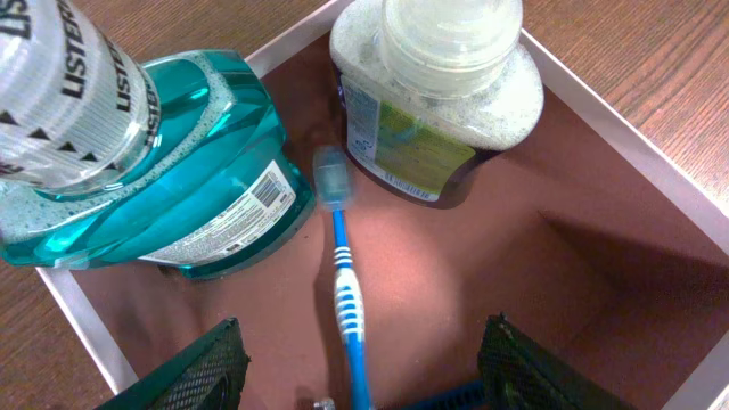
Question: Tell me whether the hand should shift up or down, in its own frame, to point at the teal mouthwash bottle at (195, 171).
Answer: up

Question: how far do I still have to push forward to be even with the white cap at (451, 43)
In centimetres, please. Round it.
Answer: 4 centimetres

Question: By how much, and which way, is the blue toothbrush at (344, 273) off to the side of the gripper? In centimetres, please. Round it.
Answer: left by 1 centimetre

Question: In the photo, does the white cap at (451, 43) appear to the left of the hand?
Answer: no

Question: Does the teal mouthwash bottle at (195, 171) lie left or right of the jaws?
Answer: left

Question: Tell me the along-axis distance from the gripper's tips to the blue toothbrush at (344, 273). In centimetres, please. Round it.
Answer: 9 centimetres

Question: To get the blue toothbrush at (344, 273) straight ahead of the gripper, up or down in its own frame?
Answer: down

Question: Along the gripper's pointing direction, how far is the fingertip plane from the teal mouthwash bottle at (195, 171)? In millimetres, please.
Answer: 17 millimetres

